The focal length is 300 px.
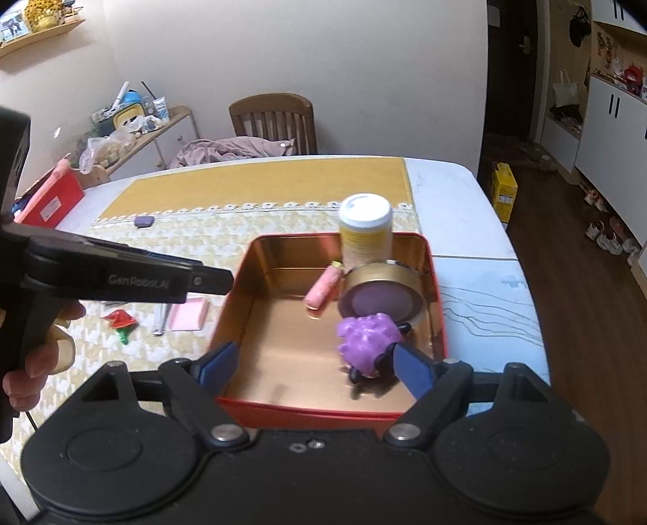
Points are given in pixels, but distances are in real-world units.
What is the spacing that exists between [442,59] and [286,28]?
612 mm

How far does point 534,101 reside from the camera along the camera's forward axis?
1.928 meters

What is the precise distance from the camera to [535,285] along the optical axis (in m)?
1.159

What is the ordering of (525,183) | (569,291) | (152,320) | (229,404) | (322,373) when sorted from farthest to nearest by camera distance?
(525,183)
(569,291)
(152,320)
(322,373)
(229,404)

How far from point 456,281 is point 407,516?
1.070ft

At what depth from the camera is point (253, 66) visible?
999 millimetres

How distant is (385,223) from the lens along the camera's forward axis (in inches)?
9.14

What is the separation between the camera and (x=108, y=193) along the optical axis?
68.1 centimetres

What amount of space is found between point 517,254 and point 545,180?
111.6 centimetres

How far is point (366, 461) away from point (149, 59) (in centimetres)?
157.7

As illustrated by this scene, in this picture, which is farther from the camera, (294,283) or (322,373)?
(294,283)

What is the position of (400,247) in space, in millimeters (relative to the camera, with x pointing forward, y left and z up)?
(303, -86, 29)

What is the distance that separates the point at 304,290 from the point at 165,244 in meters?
0.269

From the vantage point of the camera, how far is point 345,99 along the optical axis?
3.506ft

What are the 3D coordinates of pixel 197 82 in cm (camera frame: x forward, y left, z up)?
(106.1, 53.1, 85.8)

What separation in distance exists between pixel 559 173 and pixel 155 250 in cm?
287.1

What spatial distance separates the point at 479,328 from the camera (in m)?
0.277

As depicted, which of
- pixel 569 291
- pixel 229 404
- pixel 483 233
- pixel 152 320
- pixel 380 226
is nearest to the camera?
pixel 229 404

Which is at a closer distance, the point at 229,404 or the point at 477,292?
the point at 229,404

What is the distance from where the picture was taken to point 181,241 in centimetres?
44.6

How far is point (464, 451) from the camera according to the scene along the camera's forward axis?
0.153ft

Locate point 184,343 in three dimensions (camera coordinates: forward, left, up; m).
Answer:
(0.309, 0.148, -0.076)

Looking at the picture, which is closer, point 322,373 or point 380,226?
point 380,226
